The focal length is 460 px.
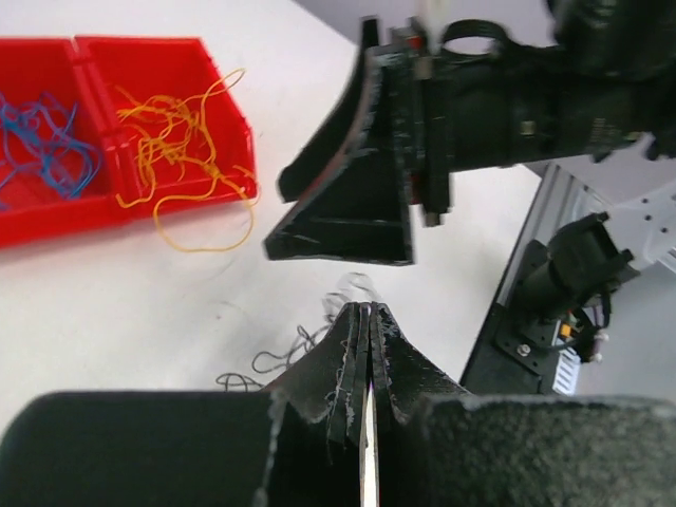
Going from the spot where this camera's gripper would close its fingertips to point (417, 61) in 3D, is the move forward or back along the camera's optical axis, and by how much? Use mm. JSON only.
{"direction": "forward", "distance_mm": 46}

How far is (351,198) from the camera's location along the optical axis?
0.740 feet

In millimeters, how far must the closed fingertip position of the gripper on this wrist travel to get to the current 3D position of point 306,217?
98

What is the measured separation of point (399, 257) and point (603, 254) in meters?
0.321

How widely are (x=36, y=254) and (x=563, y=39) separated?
1.405 ft

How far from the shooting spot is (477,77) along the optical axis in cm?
22.2

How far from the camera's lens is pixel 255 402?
33mm

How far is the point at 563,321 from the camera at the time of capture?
548 millimetres

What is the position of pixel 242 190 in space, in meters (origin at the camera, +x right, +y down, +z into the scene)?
(-0.096, -0.063, 0.473)

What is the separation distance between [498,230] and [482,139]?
1.356ft

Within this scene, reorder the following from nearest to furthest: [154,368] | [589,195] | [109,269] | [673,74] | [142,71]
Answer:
[673,74]
[154,368]
[109,269]
[142,71]
[589,195]

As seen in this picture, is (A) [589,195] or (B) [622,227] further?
(A) [589,195]

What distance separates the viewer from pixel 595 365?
540 mm

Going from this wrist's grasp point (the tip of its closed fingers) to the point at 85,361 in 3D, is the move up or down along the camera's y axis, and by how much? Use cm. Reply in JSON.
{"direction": "down", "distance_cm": 6.6}

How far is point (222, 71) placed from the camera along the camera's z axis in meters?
0.608

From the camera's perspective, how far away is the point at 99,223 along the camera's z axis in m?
0.411

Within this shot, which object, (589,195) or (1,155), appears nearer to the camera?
(1,155)

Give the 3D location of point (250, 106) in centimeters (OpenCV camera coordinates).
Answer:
(-10.9, -18.6, 59.0)

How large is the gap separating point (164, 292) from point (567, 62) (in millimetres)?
367

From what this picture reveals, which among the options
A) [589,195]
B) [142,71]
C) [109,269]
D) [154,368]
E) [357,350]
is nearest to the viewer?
[357,350]

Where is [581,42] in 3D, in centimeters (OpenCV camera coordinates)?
(10.7, -9.3, 19.3)

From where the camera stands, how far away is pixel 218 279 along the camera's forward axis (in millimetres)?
451

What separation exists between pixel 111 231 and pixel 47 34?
278 mm

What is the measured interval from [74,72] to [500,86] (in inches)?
15.01

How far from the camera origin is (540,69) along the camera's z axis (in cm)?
22.1

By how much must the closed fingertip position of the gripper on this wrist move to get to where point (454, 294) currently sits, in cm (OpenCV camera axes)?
(12.7, 2.8, 38.3)

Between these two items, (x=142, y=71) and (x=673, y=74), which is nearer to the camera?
(x=673, y=74)
